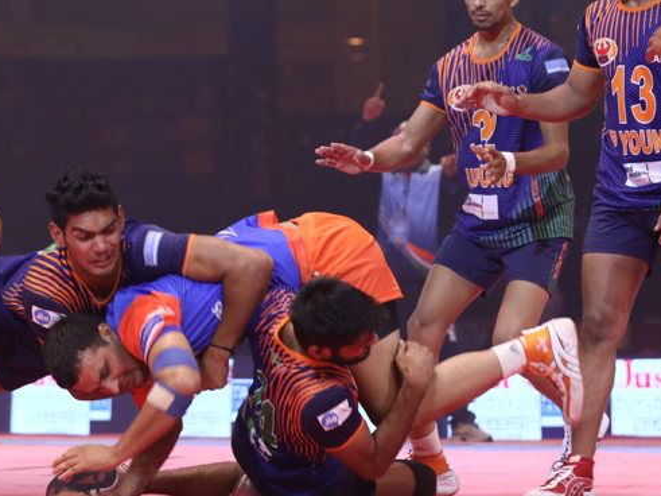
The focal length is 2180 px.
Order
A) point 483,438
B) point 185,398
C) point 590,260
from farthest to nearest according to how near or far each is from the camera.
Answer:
point 483,438 > point 590,260 > point 185,398

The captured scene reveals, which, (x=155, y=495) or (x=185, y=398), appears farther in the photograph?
(x=155, y=495)

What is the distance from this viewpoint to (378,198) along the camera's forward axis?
52.2 feet

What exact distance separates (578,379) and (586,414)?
410 millimetres

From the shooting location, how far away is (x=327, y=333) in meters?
5.60

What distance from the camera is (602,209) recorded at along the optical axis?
7070mm

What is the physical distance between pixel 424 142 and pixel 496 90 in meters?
1.50

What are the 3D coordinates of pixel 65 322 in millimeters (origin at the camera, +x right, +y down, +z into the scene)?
(-730, 206, 5982)

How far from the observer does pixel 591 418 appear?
22.4ft

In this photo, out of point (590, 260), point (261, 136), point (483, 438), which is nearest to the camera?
point (590, 260)

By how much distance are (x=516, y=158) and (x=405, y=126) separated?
1.17 m

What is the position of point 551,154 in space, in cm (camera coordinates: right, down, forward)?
(75, -32, 745)

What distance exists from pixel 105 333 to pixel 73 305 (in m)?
0.35

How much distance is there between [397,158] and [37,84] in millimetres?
9067

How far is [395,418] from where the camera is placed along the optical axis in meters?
5.84

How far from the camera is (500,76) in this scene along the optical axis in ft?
26.2

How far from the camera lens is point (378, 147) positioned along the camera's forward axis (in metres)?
8.18

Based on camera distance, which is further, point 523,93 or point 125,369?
point 523,93

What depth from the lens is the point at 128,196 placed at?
54.7ft

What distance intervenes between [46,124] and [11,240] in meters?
0.94

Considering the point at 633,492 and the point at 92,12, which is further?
the point at 92,12

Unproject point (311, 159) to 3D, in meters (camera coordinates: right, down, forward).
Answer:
(-0.14, -0.66, 16.40)

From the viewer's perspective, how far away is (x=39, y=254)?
6.59m
